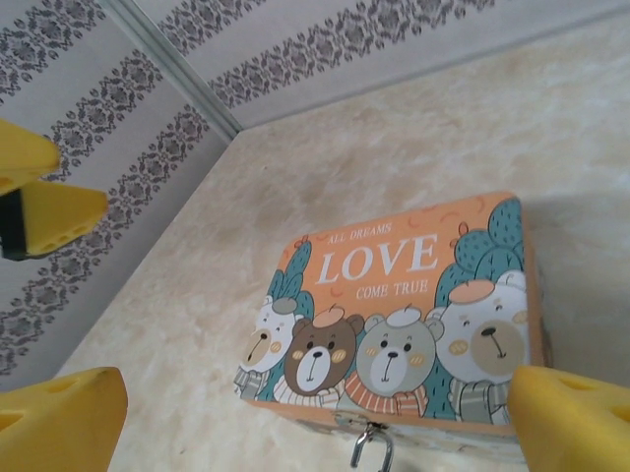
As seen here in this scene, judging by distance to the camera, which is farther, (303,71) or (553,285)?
(303,71)

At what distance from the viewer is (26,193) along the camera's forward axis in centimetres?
27.0

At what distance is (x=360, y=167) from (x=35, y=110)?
0.560 meters

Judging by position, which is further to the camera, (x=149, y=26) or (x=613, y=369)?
(x=149, y=26)

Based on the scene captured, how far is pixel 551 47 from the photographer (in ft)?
1.283

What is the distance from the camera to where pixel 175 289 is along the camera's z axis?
1.774ft

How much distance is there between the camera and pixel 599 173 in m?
0.273

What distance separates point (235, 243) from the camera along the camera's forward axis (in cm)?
52.3

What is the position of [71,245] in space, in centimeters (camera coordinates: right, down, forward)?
(-42.7, 0.9, 67.2)

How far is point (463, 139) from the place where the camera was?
38.4 centimetres

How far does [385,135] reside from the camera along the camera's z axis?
18.64 inches

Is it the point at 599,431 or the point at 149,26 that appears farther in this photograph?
the point at 149,26

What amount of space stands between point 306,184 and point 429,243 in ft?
0.998

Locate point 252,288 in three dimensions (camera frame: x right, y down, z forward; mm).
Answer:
(-70, 54, 435)

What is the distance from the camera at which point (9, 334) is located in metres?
0.613

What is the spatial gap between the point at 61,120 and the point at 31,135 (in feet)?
1.868

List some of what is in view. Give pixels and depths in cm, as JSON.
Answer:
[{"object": "padlock", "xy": [373, 451], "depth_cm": 24.4}, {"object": "box", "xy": [394, 295], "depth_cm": 21.9}]

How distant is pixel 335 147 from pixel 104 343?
1.444ft
